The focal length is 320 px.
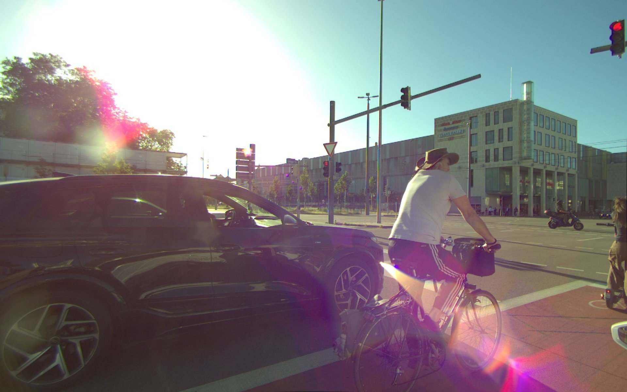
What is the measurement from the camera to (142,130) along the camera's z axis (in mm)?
65151

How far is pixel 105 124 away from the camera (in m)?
52.8

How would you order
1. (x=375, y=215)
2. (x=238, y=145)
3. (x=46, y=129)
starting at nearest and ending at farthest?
(x=375, y=215) → (x=238, y=145) → (x=46, y=129)

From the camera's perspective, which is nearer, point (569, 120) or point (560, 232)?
point (560, 232)

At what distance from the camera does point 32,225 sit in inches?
98.0

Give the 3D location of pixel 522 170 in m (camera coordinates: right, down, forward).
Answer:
(43.79, -5.80, 68.25)

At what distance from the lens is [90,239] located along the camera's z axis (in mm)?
2559

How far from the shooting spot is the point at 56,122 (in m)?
49.7

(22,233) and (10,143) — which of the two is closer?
(22,233)

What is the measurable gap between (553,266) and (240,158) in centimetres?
2911

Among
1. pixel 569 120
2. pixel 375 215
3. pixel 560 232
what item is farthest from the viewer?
pixel 569 120

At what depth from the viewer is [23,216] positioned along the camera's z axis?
254 cm

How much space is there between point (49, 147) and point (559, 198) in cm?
9220

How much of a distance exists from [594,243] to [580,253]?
10.5ft

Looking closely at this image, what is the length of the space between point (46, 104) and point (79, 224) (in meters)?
56.8

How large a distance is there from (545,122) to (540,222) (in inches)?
2350

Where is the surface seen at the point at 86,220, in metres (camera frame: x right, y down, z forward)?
(-1.88, 0.18, 2.64)

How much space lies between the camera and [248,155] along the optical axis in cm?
3280

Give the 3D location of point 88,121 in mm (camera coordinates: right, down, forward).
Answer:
(-35148, -11452, 49558)

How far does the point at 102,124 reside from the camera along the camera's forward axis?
52.4 m

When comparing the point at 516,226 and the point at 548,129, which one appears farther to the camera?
the point at 548,129

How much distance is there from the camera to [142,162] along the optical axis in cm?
4441

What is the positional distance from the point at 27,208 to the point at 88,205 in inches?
15.3
